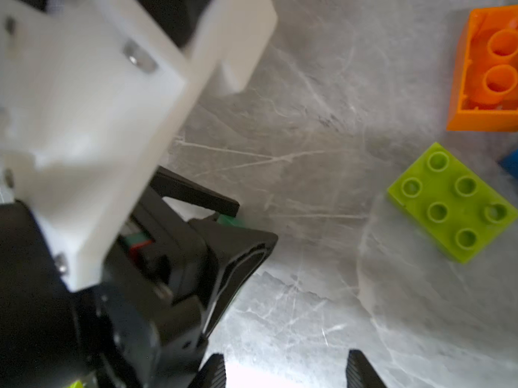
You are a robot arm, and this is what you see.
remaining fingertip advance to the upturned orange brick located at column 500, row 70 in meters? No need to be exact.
0.07 m
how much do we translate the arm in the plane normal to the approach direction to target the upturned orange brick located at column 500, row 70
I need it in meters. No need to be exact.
right by 0.10 m and up by 0.09 m
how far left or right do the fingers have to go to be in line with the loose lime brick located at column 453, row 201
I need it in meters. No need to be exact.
right by 0.08 m
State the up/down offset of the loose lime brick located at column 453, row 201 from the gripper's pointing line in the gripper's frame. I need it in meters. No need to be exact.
up by 0.04 m
